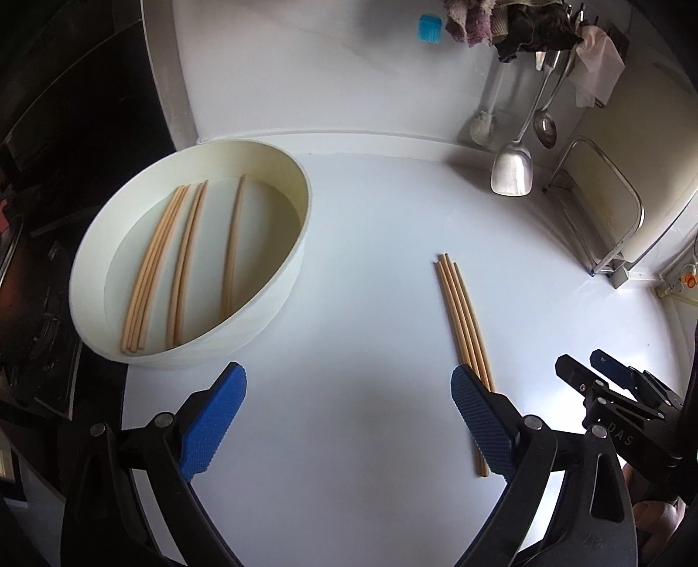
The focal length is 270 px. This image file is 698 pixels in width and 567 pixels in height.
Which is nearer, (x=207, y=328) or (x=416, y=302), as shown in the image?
(x=207, y=328)

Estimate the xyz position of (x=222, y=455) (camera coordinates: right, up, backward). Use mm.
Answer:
(-109, -141, -181)

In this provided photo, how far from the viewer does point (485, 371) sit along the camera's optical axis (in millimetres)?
231

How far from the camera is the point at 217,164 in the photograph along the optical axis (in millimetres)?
299

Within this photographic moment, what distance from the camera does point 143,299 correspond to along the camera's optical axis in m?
0.21

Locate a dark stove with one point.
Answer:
(39, 262)

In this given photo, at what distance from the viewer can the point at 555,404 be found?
0.706 feet

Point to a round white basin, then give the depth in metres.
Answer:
(279, 279), 0.185 metres

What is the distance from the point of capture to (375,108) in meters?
0.34

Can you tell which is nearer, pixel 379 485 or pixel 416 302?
pixel 379 485

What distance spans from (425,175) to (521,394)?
1.107 feet

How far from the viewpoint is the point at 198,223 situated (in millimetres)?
275

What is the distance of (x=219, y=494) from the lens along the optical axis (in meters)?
0.16

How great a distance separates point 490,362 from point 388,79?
39.4cm

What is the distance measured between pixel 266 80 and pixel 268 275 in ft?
0.97

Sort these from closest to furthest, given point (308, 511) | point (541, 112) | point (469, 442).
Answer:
point (308, 511), point (469, 442), point (541, 112)

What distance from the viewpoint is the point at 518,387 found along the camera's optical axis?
22.6cm

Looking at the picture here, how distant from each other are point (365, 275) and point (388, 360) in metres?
0.09

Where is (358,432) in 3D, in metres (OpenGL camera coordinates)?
(0.009, -0.118, -0.204)
